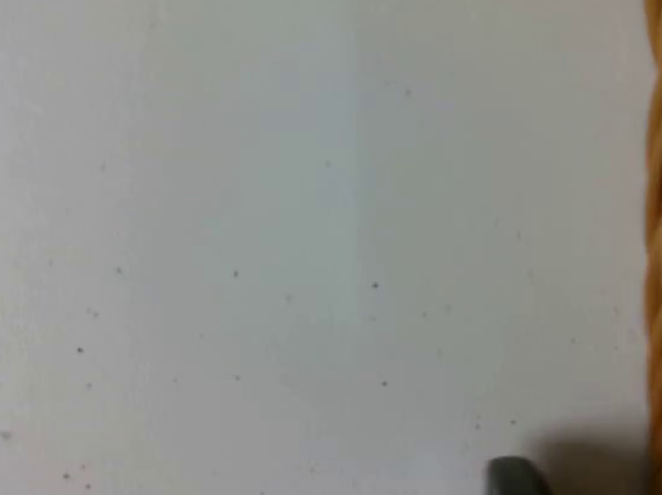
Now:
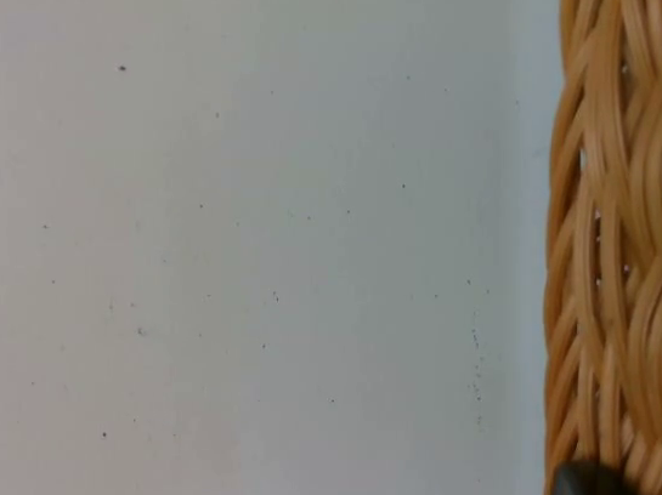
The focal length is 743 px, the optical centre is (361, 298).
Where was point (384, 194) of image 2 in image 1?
out of view
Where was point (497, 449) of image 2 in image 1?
out of view
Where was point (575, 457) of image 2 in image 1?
on the gripper
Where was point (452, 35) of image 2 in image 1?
out of view
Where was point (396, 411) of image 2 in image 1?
out of view
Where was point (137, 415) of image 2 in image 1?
out of view
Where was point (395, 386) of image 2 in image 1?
out of view
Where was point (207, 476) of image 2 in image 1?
out of view
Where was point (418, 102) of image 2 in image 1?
out of view
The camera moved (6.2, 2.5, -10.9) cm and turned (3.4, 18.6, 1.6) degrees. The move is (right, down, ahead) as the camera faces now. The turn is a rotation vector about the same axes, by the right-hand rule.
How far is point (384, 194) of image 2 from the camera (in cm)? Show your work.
Same point in image 1: out of view, so can't triangulate
Depth by eye ≈ 28.2 cm
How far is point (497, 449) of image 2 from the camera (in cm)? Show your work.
Same point in image 1: out of view, so can't triangulate
Depth by eye ≈ 31.5 cm
